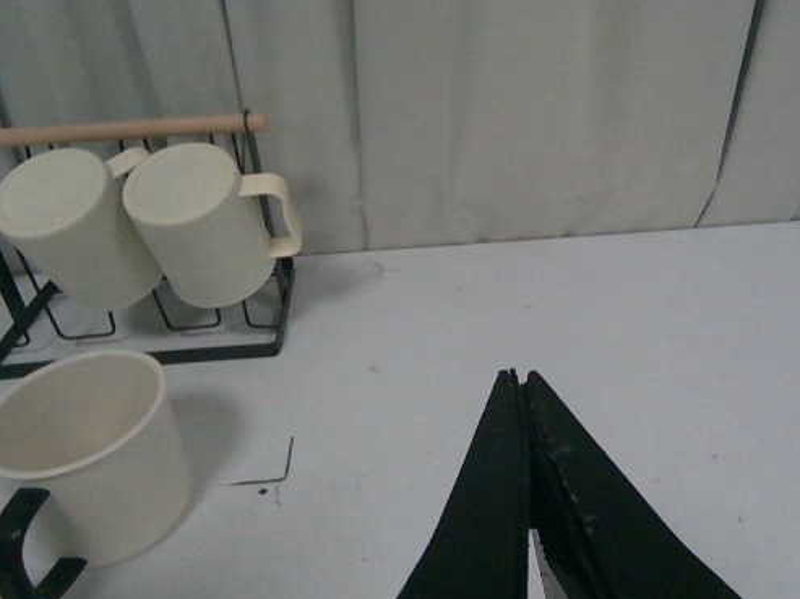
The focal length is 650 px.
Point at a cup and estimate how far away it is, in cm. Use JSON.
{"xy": [85, 442], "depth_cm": 39.5}
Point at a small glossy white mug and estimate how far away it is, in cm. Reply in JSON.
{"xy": [55, 206], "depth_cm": 40.5}
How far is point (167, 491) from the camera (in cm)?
36.1
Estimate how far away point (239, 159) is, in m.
0.50
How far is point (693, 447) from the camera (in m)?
0.42
